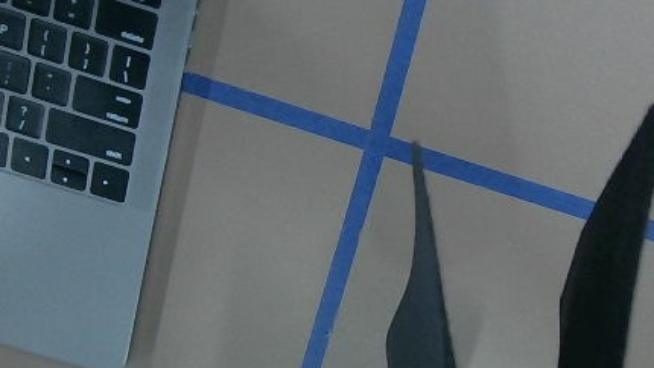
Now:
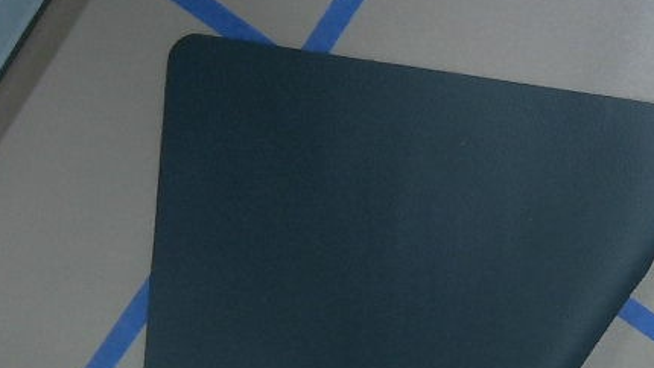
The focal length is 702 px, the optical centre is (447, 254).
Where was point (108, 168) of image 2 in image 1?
[257, 259]
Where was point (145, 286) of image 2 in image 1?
[313, 338]
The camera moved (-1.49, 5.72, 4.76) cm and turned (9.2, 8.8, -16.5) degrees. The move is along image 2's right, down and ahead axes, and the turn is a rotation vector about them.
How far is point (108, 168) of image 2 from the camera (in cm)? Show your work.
Match in image 1: (257, 259)
Lens distortion: small
With the camera's turn undone = (257, 259) rotated by (-9.2, -8.8, 16.5) degrees = (125, 301)
Disparity in y = 301 − 168 = 133 px
Pixels from centre = 301 − 254 = 47 px
Depth = (focal length × move down − pixels from centre × move ahead) / disparity = (702 × 5.72 − 47 × 4.76) / 133 = (4015.44 − 223.72) / 133 = 3791.72 / 133 = 28.5 cm
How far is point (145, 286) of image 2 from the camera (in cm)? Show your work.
Match in image 1: (313, 338)
Lens distortion: small
With the camera's turn undone = (313, 338) rotated by (-9.2, -8.8, 16.5) degrees = (155, 399)
Disparity in y = 399 − 286 = 113 px
Pixels from centre = 399 − 254 = 145 px
Depth = (focal length × move down − pixels from centre × move ahead) / disparity = (702 × 5.72 − 145 × 4.76) / 113 = (4015.44 − 690.2) / 113 = 3325.24 / 113 = 29.4 cm
